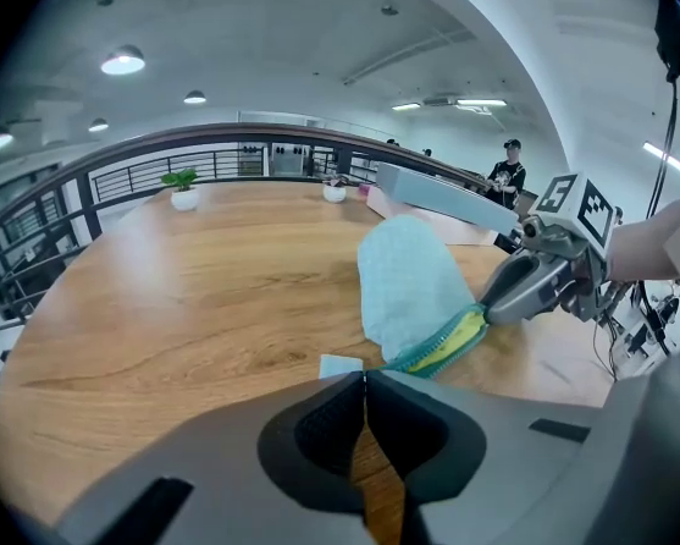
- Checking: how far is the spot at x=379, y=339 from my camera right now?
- 14.2 cm
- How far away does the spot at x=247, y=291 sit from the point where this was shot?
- 17.6 cm
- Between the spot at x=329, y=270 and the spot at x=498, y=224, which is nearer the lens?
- the spot at x=329, y=270
